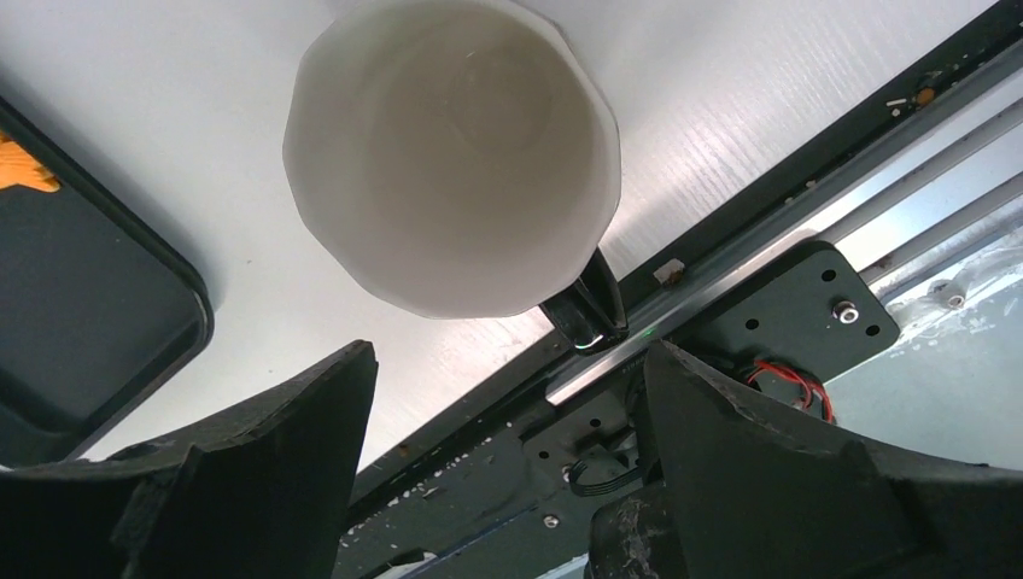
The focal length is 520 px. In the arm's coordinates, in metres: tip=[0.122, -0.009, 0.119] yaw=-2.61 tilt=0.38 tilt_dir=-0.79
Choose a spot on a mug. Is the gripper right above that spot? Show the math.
Mug: at (502, 111)
Where the gripper would land: (534, 208)
Gap right in the image ≈ -0.014 m
Gap up in the image ≈ 0.044 m
Image right, in the arm's axes = (cos(yaw), sin(yaw)) = (cos(-2.61), sin(-2.61)) = (-0.862, -0.507)
Image up, in the arm's axes = (-sin(yaw), cos(yaw)) = (0.507, -0.862)
Move = gap right × image right + gap up × image up = -0.014 × (-0.862, -0.507) + 0.044 × (0.507, -0.862) = (0.034, -0.031) m
New position = tip + move = (0.122, -0.009) + (0.034, -0.031) = (0.156, -0.040) m
Length of the move = √(0.034² + (-0.031)²) = 0.046 m
Lined up (within 0.02 m)? 0.046 ≥ 0.02, so no
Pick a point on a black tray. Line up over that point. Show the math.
Black tray: at (104, 304)
Where the gripper would land: (534, 208)
Gap right in the image ≈ -0.251 m
Gap up in the image ≈ -0.070 m
Image right, in the arm's axes = (cos(yaw), sin(yaw)) = (cos(-2.61), sin(-2.61)) = (-0.862, -0.507)
Image up, in the arm's axes = (-sin(yaw), cos(yaw)) = (0.507, -0.862)
Move = gap right × image right + gap up × image up = -0.251 × (-0.862, -0.507) + (-0.070) × (0.507, -0.862) = (0.181, 0.188) m
New position = tip + move = (0.122, -0.009) + (0.181, 0.188) = (0.303, 0.179) m
Length of the move = √(0.181² + 0.188²) = 0.261 m
Lined up before moving (within 0.02 m)? 0.261 ≥ 0.02, so no
